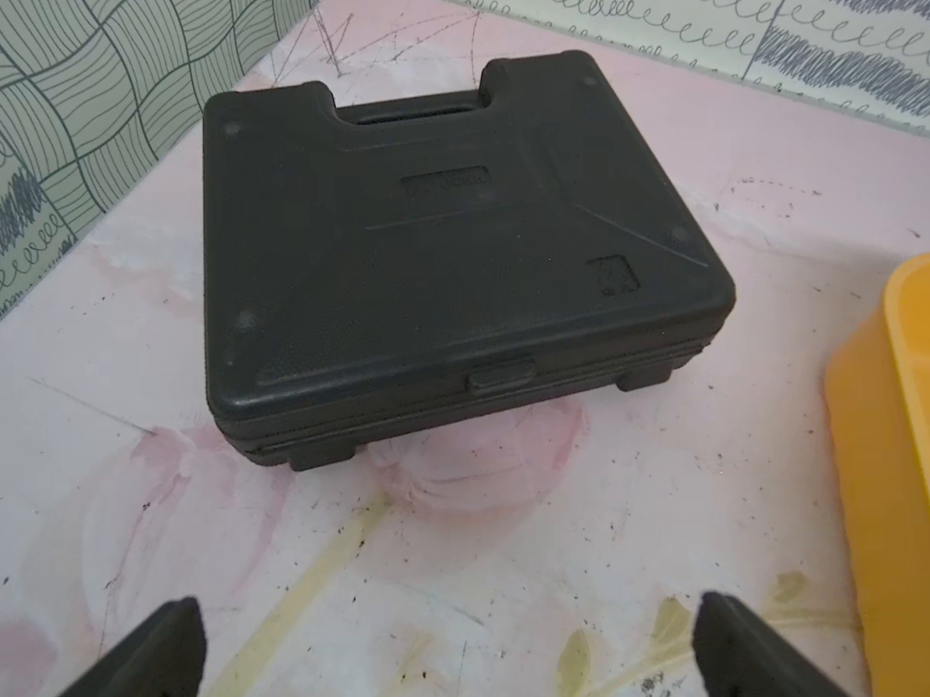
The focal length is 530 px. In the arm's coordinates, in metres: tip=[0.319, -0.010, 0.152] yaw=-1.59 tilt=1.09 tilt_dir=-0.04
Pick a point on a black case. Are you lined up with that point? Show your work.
Black case: pixel (461, 258)
Spot straight below the gripper: (436, 683)
Gap right in the picture ≈ 0.008 m
Gap up in the picture ≈ 0.143 m
Picture right, in the arm's axes = (cos(yaw), sin(yaw)) = (cos(-1.59), sin(-1.59)) = (-0.019, -1.000)
Picture up, in the arm's axes = (-sin(yaw), cos(yaw)) = (1.000, -0.019)
Move = gap right × picture right + gap up × picture up = 0.008 × (-0.019, -1.000) + 0.143 × (1.000, -0.019) = (0.143, -0.011) m
Goal = tip + move = (0.319, -0.010) + (0.143, -0.011) = (0.462, -0.021) m
Distance to move = √(0.143² + (-0.011)²) = 0.143 m
Lined up (within 0.02 m)? 0.143 ≥ 0.02, so no
